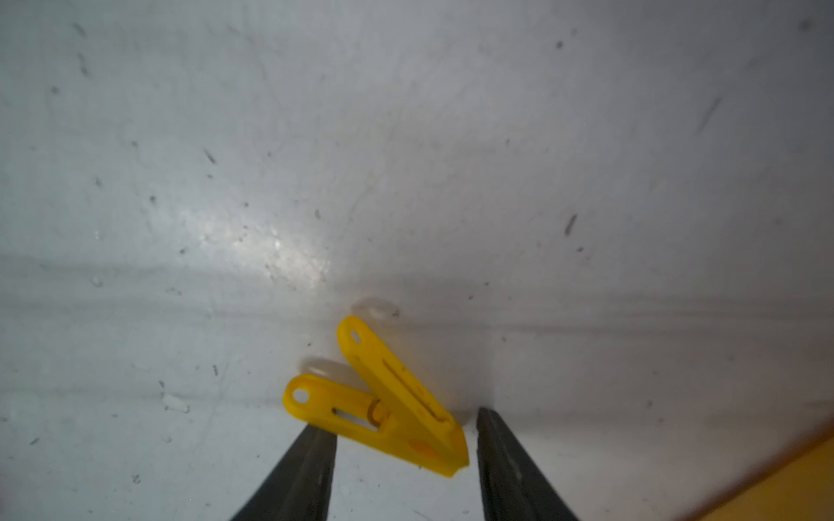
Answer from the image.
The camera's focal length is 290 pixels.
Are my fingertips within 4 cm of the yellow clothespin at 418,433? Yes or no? yes
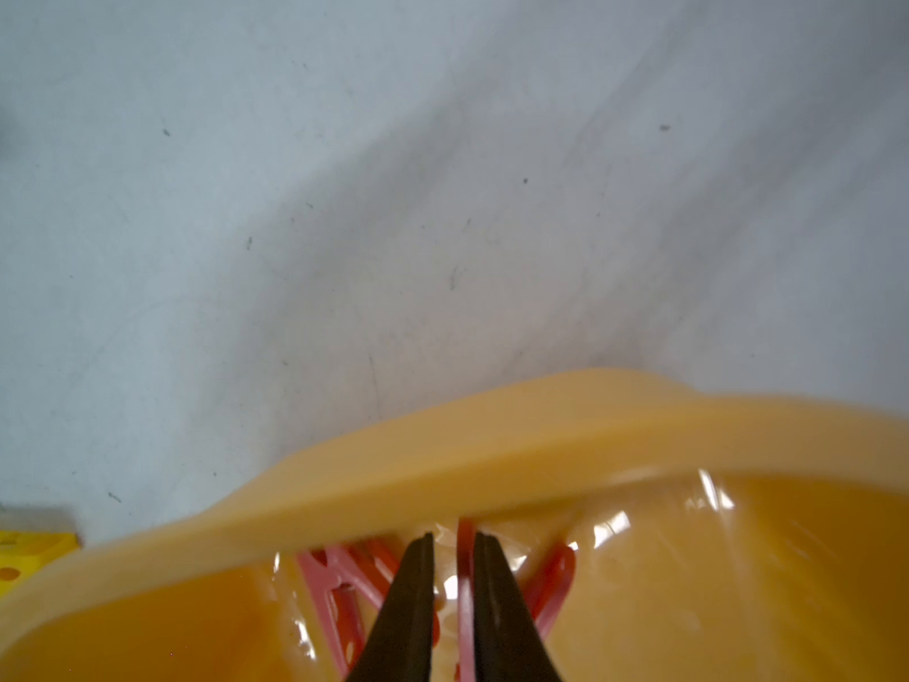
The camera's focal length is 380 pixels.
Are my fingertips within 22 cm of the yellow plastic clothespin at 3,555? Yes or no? yes
